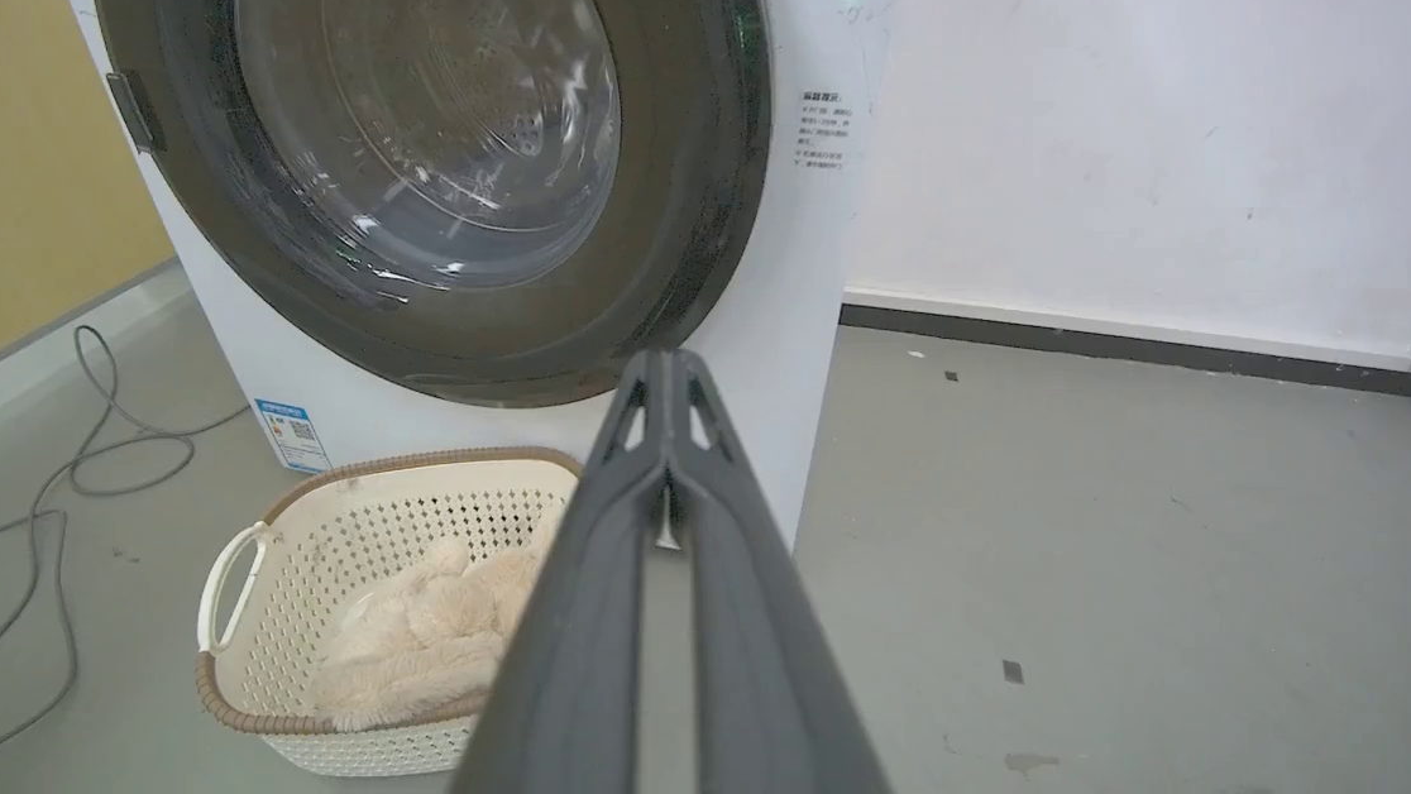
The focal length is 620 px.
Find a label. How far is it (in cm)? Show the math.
Location: (824, 113)
Edge pixels: (821, 168), (827, 92)
Apparent span = √((827 − 821)² + (168 − 92)²) = 76 px
Real span ≈ 4.5 cm
Distance = focal length × real span / apparent span = 620 × 4.5 / 76 = 36.7 cm
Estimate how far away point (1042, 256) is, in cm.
91.7
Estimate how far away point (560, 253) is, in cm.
49.0
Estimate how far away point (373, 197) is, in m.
0.545
